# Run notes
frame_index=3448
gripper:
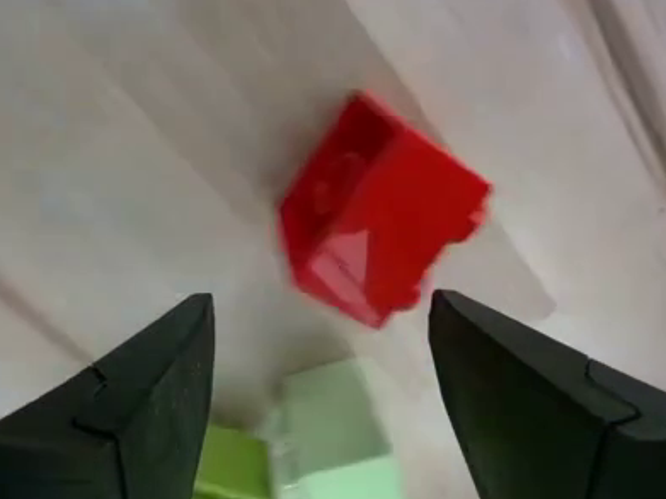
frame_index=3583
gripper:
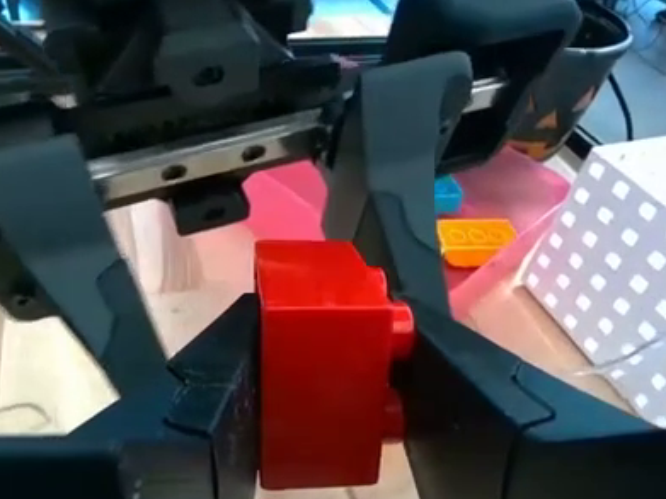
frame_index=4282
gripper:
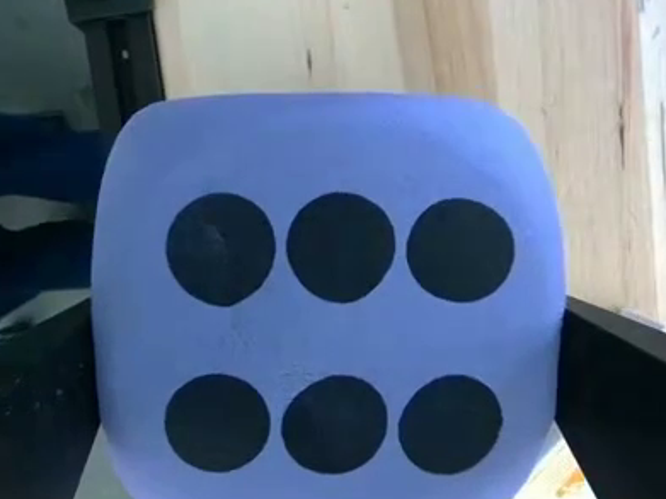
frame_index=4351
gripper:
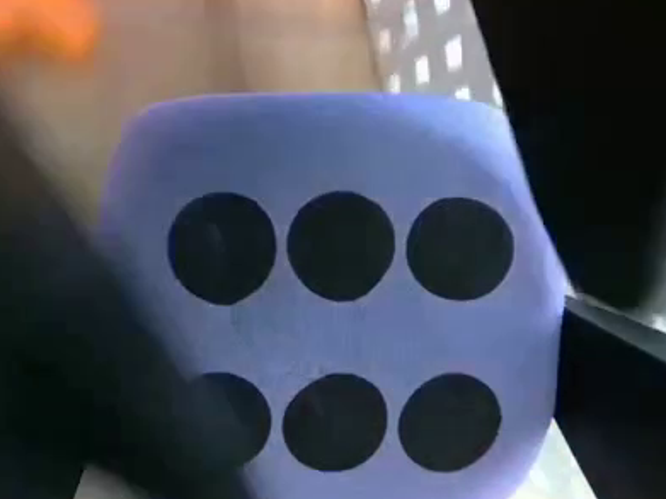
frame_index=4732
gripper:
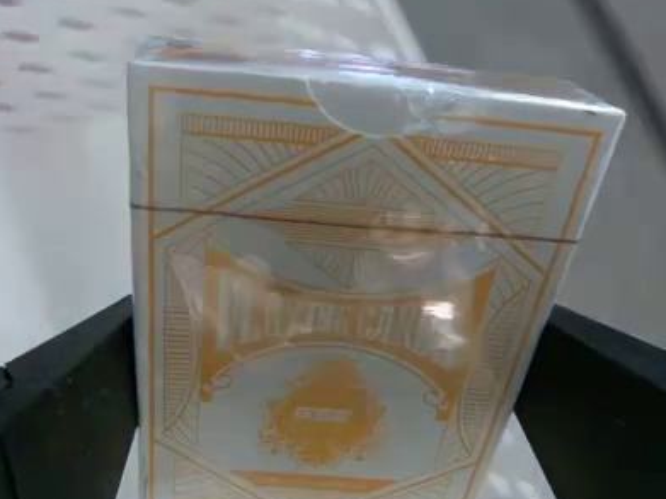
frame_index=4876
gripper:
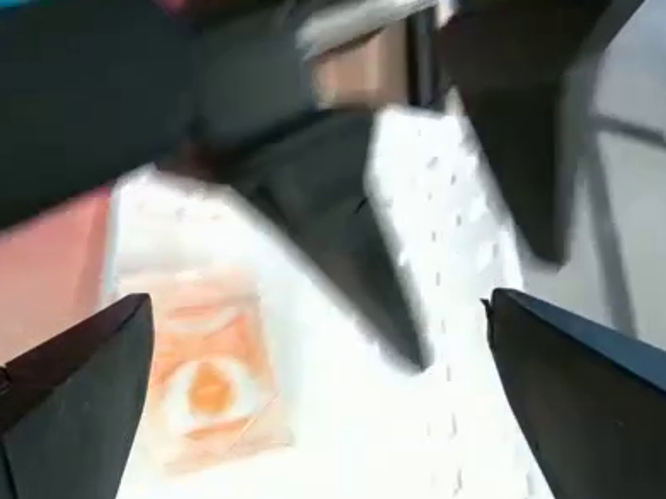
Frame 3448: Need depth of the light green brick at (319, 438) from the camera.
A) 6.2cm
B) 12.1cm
B)
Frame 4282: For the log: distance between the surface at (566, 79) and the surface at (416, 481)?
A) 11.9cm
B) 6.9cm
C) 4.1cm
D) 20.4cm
A)
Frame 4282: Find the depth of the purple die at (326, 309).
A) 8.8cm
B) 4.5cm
A)
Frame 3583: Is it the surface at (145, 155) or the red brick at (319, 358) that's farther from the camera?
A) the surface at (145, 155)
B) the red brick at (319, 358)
A)
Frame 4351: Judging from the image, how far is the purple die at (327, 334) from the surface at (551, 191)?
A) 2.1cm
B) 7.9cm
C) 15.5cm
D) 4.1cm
D)
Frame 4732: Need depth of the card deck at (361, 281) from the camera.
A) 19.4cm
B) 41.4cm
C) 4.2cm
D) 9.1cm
D)
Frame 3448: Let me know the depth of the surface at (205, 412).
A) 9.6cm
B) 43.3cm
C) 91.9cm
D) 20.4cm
A)
